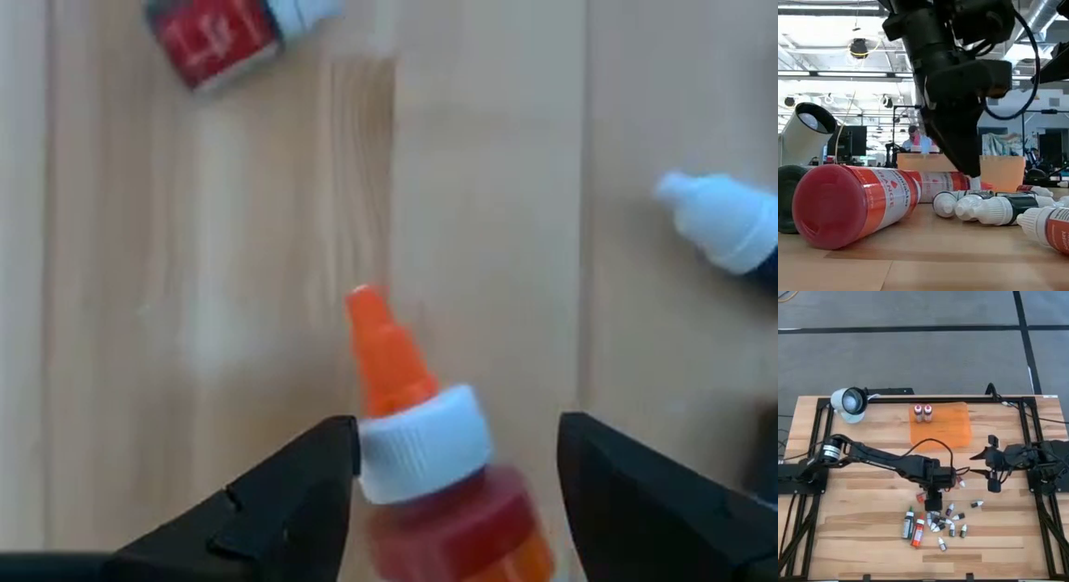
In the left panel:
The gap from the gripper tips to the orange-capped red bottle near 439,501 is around 12 mm.
